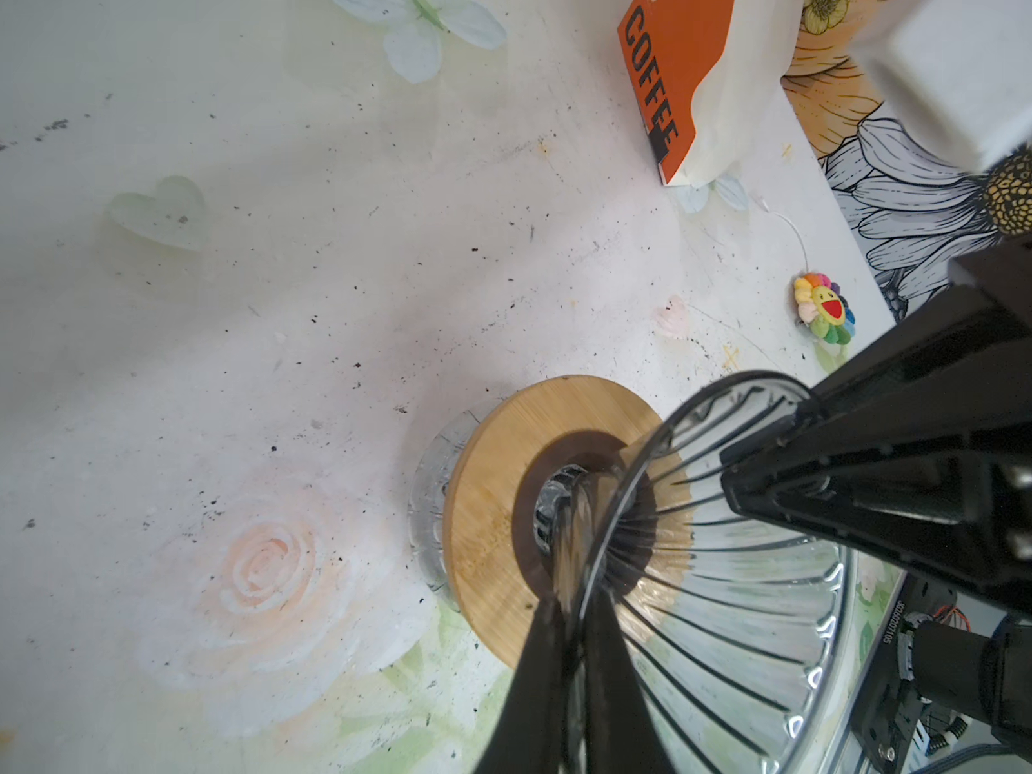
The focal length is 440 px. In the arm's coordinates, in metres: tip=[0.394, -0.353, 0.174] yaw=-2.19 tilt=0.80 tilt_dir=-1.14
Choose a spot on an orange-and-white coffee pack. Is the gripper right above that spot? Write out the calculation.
Orange-and-white coffee pack: at (709, 52)
Where the gripper would land: (499, 575)
Offset right in the image ≈ 0.139 m
Offset up in the image ≈ 0.272 m
Image right, in the arm's axes = (cos(yaw), sin(yaw)) = (cos(-2.19), sin(-2.19)) = (-0.580, -0.814)
Image up, in the arm's axes = (-sin(yaw), cos(yaw)) = (0.814, -0.580)
Move = offset right × image right + offset up × image up = 0.139 × (-0.580, -0.814) + 0.272 × (0.814, -0.580) = (0.141, -0.271) m
Goal = tip + move = (0.394, -0.353) + (0.141, -0.271) = (0.535, -0.624) m
Length of the move = √(0.141² + (-0.271)²) = 0.305 m
Lined up (within 0.02 m)? 0.305 ≥ 0.02, so no
